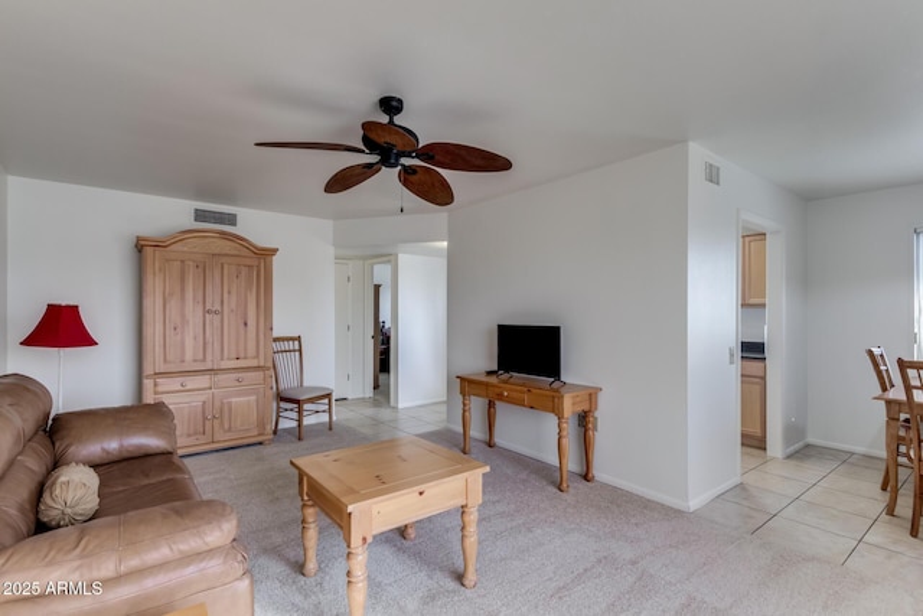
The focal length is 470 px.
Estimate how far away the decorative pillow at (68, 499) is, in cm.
176.6
